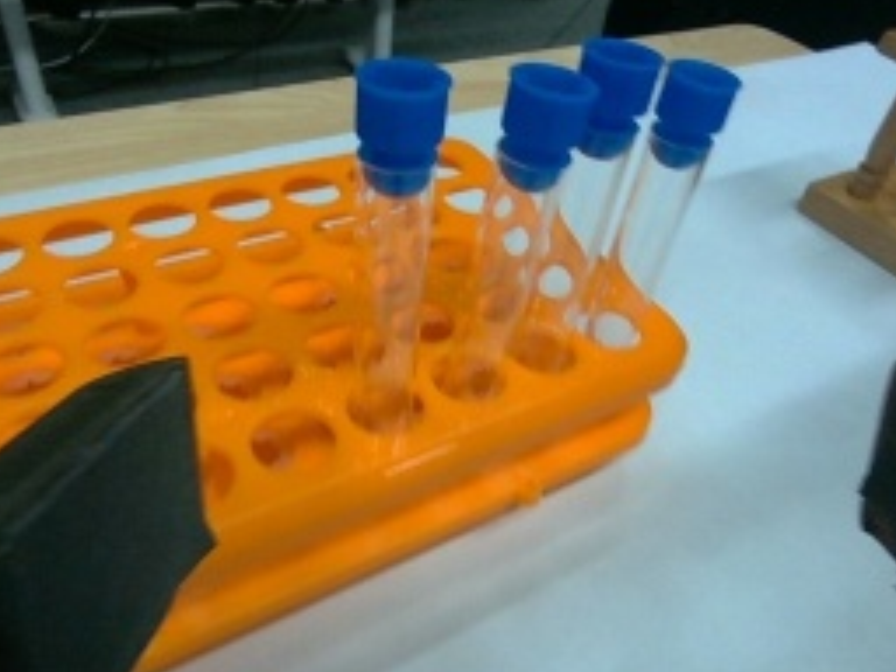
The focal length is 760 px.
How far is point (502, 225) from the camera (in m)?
0.152
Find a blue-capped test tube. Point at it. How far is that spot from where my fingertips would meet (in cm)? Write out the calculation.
Where the fingertips would meet: at (526, 419), depth ~ 11.4 cm
Blue-capped test tube: at (404, 82), depth ~ 12.5 cm
Forward = object depth - fingertip depth = 12.5 - 11.4 = 1.1 cm
Right of the fingertips ~ -1.9 cm
Down from the fingertips ~ -5.5 cm
Straight-line distance = sqrt(forward**2 + right**2 + down**2) = sqrt(1.1**2 + (-1.9)**2 + (-5.5)**2) = 5.9 cm
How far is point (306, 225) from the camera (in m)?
0.220
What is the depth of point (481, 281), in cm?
16.3
